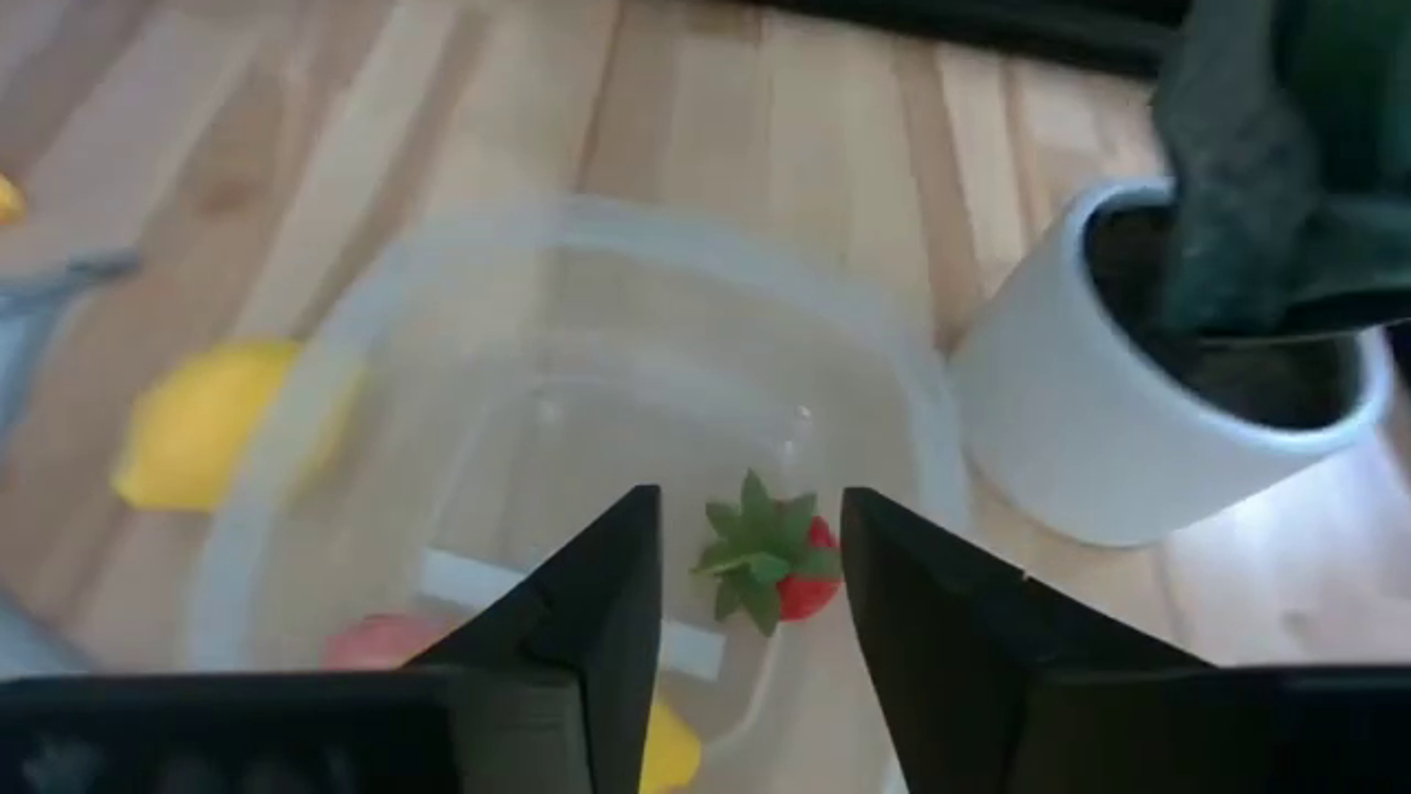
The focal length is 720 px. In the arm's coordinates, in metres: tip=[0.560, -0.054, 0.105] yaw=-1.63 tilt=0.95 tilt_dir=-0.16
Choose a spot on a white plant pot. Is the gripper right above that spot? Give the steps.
White plant pot: pixel (1118, 459)
Where the gripper would land: (688, 668)
Offset right in the picture: about 0.114 m
Offset up in the picture: about 0.051 m
Picture right, in the arm's axes = (cos(yaw), sin(yaw)) = (cos(-1.63), sin(-1.63)) = (-0.059, -0.998)
Picture up, in the arm's axes = (-sin(yaw), cos(yaw)) = (0.998, -0.059)
Move = offset right * picture right + offset up * picture up = 0.114 * (-0.059, -0.998) + 0.051 * (0.998, -0.059) = (0.044, -0.117) m
New position = tip + move = (0.560, -0.054) + (0.044, -0.117) = (0.604, -0.171) m
Distance to move = sqrt(0.044^2 + (-0.117)^2) = 0.125 m
Lined up (within 0.02 m)? 0.125 >= 0.02, so no
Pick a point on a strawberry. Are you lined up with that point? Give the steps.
Strawberry: pixel (772, 561)
Where the gripper would land: (688, 668)
Offset right in the picture: about 0.017 m
Offset up in the picture: about 0.019 m
Picture right, in the arm's axes = (cos(yaw), sin(yaw)) = (cos(-1.63), sin(-1.63)) = (-0.059, -0.998)
Picture up, in the arm's axes = (-sin(yaw), cos(yaw)) = (0.998, -0.059)
Move = offset right * picture right + offset up * picture up = 0.017 * (-0.059, -0.998) + 0.019 * (0.998, -0.059) = (0.018, -0.018) m
New position = tip + move = (0.560, -0.054) + (0.018, -0.018) = (0.578, -0.072) m
Distance to move = sqrt(0.018^2 + (-0.018)^2) = 0.025 m
Lined up (within 0.02 m)? 0.025 >= 0.02, so no
